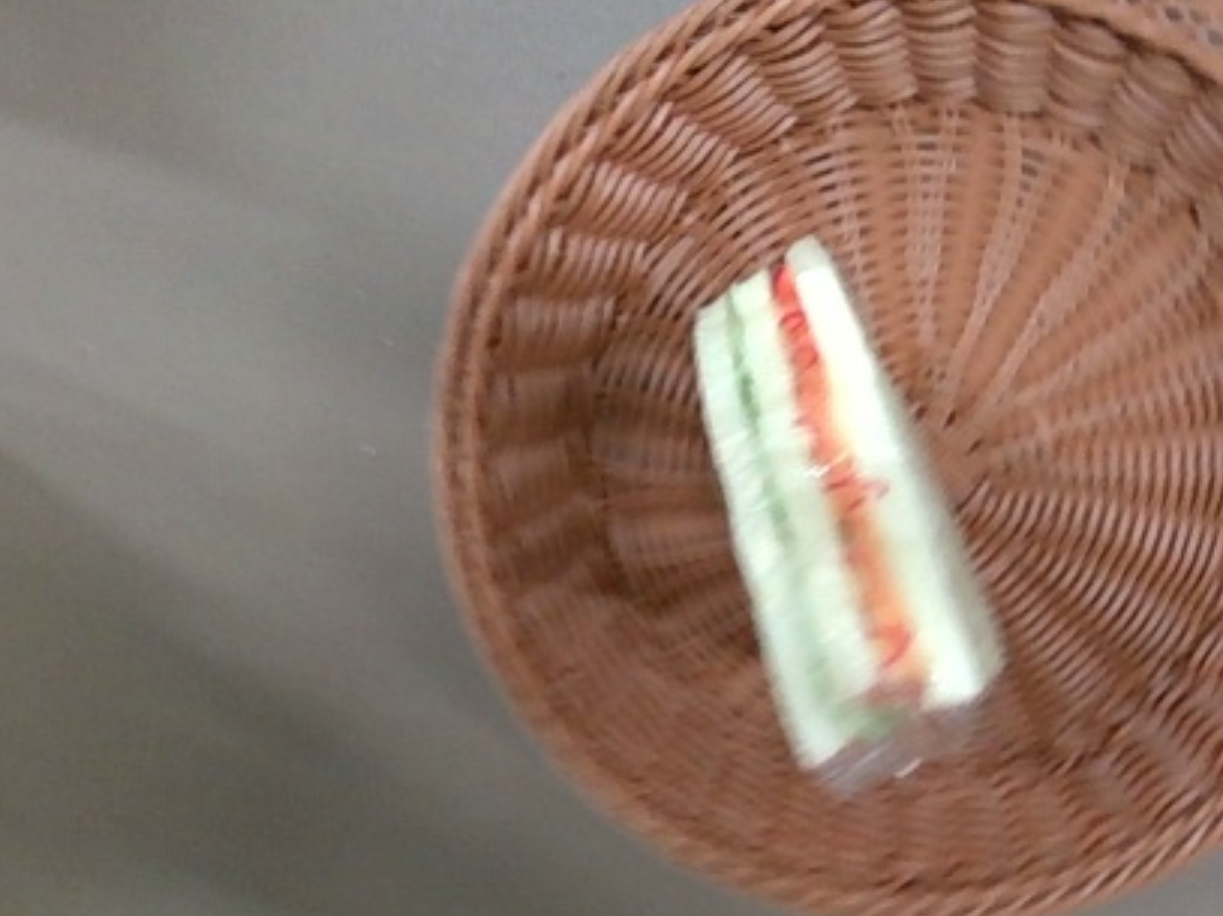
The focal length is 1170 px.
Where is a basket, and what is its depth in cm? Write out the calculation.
Position in the image: (1137, 265)
Endpoints: (680, 19), (1215, 842)
Span in the image = √((1215 - 680)² + (842 - 19)²) = 982 px
Real span ≈ 28.6 cm
Depth = focal length · real span / span in the image = 1170 · 28.6 / 982 = 34.1 cm
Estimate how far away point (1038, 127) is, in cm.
34.1
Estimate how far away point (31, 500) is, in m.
0.426
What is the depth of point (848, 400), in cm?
31.1
